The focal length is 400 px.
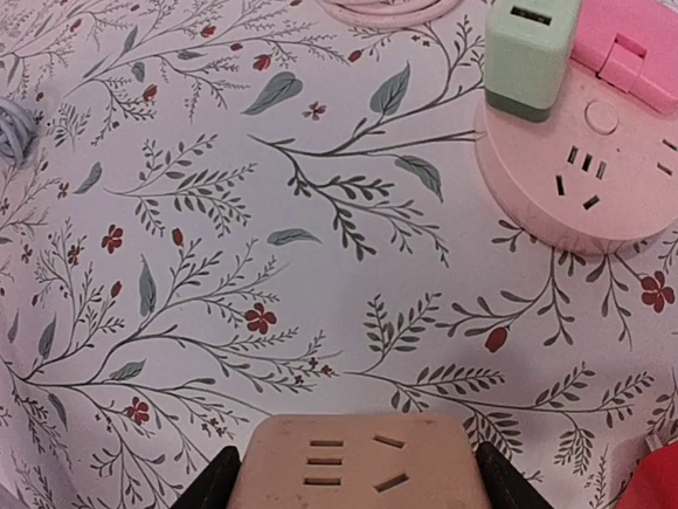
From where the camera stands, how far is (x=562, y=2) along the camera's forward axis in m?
0.09

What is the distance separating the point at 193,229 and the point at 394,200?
99 millimetres

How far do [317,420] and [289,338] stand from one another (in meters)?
0.08

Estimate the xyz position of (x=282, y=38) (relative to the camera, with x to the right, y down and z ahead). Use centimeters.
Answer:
(-3.3, -12.2, 20.1)

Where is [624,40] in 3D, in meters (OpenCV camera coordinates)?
(0.114, -0.087, 0.116)

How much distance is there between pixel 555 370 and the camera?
14.2 cm

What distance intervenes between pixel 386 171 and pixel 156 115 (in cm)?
14.3

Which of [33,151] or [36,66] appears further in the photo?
[36,66]

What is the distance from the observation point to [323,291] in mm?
170

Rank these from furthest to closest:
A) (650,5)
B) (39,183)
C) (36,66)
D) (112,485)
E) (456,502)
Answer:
(36,66)
(39,183)
(112,485)
(650,5)
(456,502)

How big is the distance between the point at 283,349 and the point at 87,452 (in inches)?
5.78

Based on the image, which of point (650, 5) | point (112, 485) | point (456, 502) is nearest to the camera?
point (456, 502)

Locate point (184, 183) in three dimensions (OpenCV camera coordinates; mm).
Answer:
(-81, -37, 197)

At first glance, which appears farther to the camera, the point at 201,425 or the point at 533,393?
the point at 201,425

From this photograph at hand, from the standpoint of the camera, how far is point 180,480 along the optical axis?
168 millimetres

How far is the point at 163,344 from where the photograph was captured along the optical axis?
0.600ft

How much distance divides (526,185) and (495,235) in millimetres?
32

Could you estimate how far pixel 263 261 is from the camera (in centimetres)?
17.8

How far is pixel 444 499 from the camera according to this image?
65 millimetres

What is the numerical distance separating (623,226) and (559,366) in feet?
0.20

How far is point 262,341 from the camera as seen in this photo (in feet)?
0.56

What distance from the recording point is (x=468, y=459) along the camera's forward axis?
2.99 inches

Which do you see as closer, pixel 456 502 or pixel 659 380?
pixel 456 502
